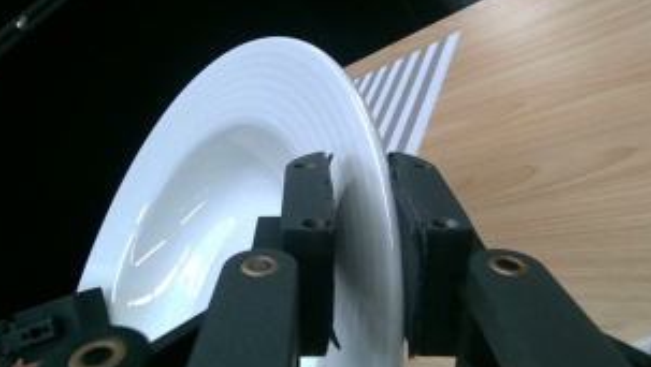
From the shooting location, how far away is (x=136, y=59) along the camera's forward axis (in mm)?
1143

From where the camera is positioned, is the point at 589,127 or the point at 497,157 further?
the point at 497,157

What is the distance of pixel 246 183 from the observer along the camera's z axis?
0.19m

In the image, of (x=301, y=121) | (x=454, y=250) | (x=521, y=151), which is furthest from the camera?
(x=521, y=151)

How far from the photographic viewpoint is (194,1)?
47.10 inches

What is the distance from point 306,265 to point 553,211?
0.671 ft

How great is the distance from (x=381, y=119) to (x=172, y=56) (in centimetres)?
91.8

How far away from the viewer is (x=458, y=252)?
0.249ft

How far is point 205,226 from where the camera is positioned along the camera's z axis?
0.684 feet

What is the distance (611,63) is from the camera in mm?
281

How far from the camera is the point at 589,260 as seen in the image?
8.35 inches

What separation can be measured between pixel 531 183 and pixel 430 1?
1.32m

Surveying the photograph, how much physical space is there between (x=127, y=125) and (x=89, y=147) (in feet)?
0.34

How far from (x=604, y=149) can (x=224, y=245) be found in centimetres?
19.9

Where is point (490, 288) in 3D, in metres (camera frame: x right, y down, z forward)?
(0.023, 0.015, 0.066)

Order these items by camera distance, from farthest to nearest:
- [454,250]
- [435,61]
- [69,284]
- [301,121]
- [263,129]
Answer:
[69,284] → [435,61] → [263,129] → [301,121] → [454,250]

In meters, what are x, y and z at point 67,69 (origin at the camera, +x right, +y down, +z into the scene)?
(-0.597, -0.264, 1.059)

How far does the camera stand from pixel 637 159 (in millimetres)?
228

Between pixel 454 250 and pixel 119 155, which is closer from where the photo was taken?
pixel 454 250

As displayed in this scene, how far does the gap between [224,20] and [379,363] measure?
51.08 inches

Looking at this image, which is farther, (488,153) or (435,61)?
(435,61)

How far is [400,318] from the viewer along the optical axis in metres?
0.08

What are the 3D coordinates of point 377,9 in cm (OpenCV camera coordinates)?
(15.9, -53.8, 142.2)
